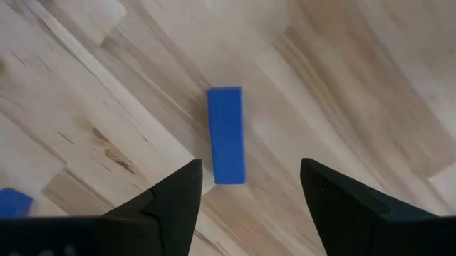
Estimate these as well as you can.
Q: So is the bar located at (227,135) left of the fingers, or right of them?
A: Relative to my fingers, the bar located at (227,135) is on my left.
Q: Give the along-axis distance from the fingertip plane to the bar located at (227,135). No need to be exact.
A: The remaining forward travel before the fingers are even with the bar located at (227,135) is 7 centimetres.
